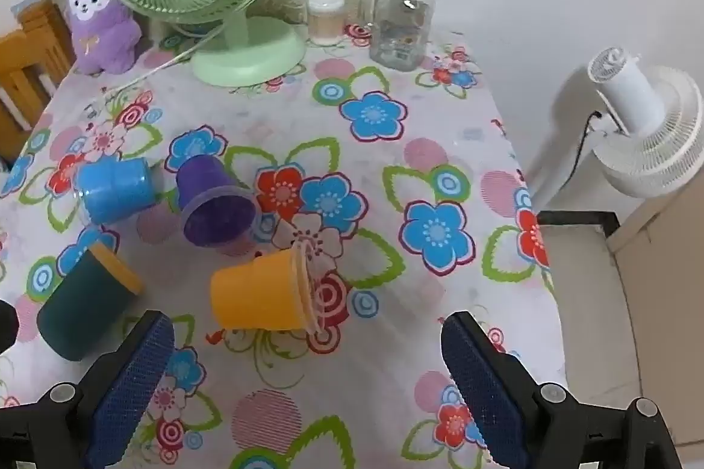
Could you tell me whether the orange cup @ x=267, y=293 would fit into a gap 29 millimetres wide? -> no
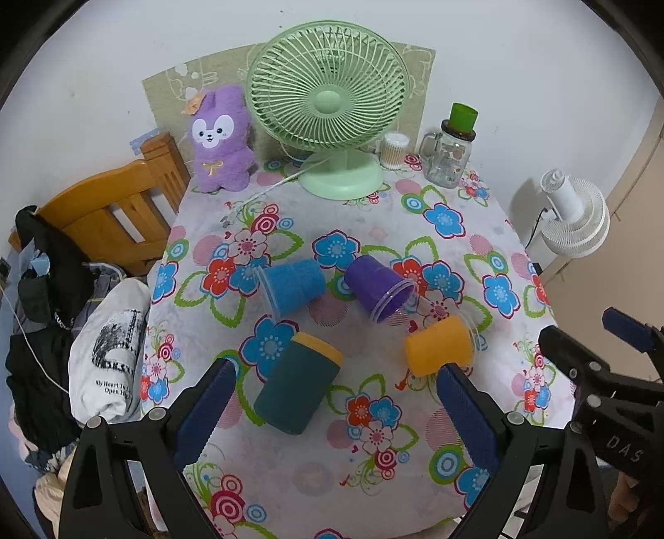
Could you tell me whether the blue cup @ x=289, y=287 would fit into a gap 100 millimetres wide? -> yes
